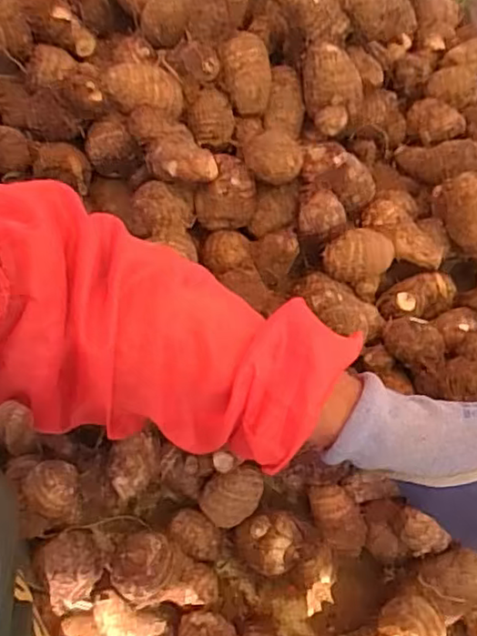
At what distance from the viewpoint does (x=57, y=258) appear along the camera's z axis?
313mm

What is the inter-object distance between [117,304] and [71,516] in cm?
22.2

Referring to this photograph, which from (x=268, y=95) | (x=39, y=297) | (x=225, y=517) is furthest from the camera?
(x=268, y=95)

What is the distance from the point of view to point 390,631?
1.330ft

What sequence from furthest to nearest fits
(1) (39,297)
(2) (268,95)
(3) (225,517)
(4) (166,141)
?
(2) (268,95) → (4) (166,141) → (3) (225,517) → (1) (39,297)

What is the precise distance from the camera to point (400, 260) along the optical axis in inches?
22.84

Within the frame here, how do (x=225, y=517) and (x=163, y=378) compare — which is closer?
(x=163, y=378)

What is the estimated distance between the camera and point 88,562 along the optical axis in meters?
0.449

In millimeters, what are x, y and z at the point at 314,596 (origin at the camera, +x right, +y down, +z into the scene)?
(60, 220, 478)

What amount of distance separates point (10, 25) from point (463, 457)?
1.623 ft

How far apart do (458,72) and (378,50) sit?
0.089 meters

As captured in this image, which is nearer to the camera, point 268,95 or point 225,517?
point 225,517

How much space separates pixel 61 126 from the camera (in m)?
0.531

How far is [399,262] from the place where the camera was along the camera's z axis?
582 millimetres

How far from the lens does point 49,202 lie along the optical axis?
32.3 cm

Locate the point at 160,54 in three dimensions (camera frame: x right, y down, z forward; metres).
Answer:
(-0.070, -0.237, 0.593)

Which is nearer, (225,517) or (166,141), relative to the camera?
(225,517)

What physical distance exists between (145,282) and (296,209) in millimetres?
259

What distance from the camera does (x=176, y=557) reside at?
17.72 inches

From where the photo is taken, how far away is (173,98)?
1.794 ft

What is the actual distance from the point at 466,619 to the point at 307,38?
505 millimetres

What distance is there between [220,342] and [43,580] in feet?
0.797

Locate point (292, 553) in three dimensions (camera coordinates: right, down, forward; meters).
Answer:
(0.040, 0.177, 0.457)
